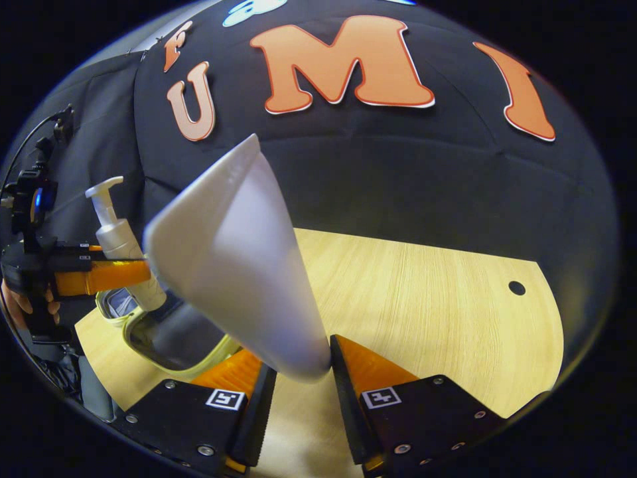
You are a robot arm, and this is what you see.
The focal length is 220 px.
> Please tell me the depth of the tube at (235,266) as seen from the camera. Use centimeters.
6.1 cm
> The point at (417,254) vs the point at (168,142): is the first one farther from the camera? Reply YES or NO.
NO
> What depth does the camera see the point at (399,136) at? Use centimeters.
38.2 cm
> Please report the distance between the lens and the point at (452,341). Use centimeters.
25.8 cm
